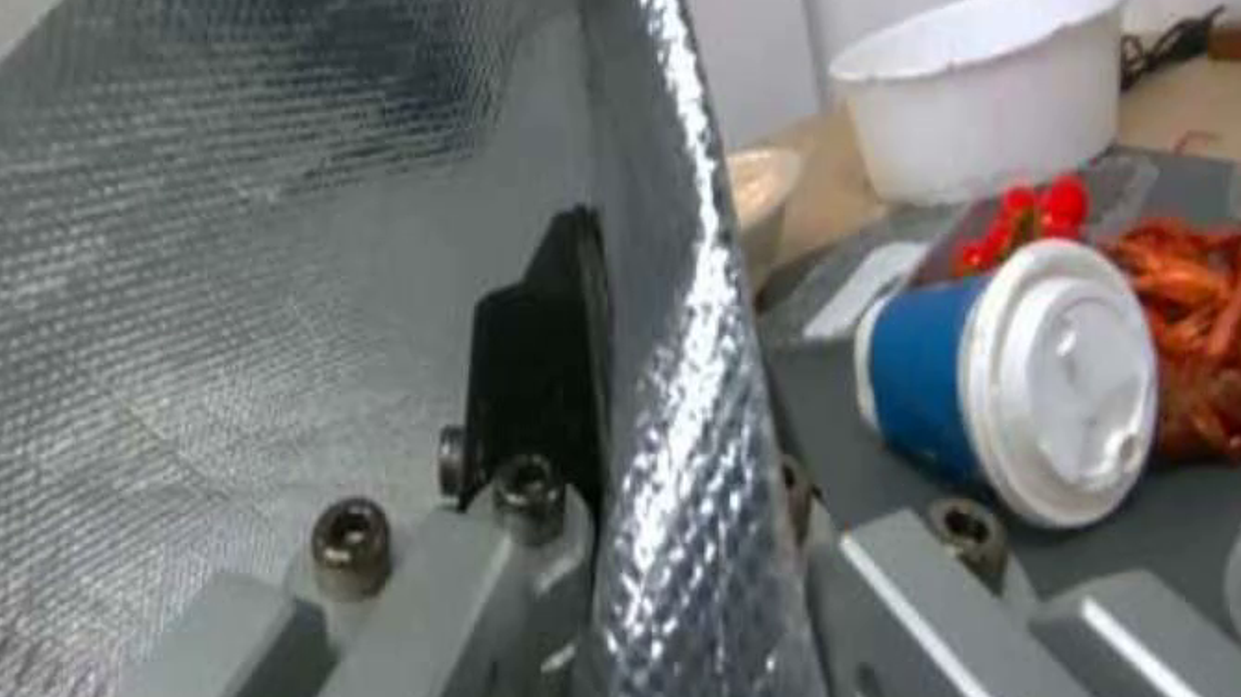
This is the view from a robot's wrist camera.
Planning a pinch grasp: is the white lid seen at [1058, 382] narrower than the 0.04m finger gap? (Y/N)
N
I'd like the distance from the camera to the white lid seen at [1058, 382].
34.8cm
